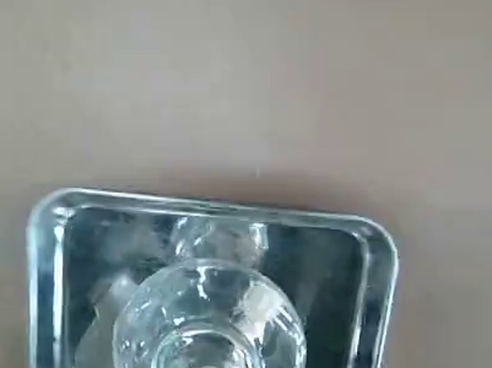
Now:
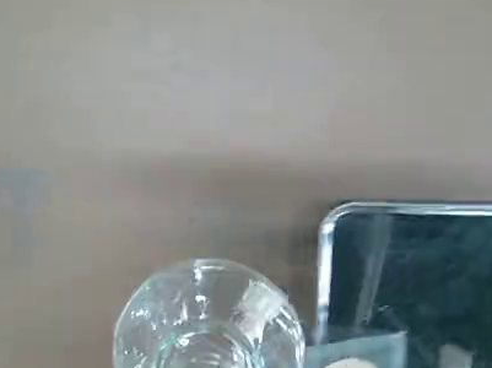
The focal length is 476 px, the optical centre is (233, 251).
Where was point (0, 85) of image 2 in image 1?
out of view
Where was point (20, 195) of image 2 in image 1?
out of view
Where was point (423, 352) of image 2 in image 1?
out of view
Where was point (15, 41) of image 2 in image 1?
out of view
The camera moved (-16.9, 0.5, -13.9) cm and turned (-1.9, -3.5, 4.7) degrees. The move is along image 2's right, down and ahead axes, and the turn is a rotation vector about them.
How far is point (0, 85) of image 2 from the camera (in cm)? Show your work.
In image 1: out of view, so can't triangulate
Depth by eye ≈ 40.0 cm
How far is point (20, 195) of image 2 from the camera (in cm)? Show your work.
In image 1: out of view, so can't triangulate
Depth by eye ≈ 42.3 cm
